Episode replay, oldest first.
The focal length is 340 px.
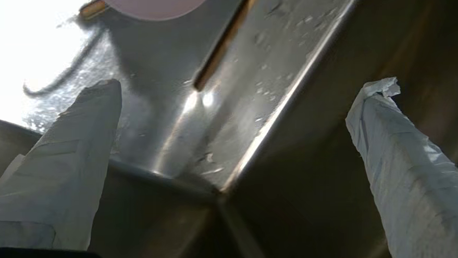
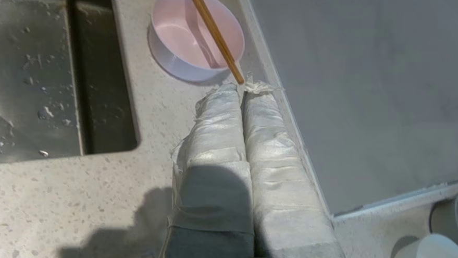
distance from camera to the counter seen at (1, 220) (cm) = 26.3
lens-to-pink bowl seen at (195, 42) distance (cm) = 43.6
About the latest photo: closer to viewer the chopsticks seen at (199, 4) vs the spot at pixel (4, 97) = chopsticks seen at (199, 4)
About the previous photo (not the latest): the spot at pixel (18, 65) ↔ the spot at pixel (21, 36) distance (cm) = 2.8
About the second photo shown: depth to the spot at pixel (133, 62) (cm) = 39.1
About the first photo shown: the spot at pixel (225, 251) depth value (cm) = 38.1
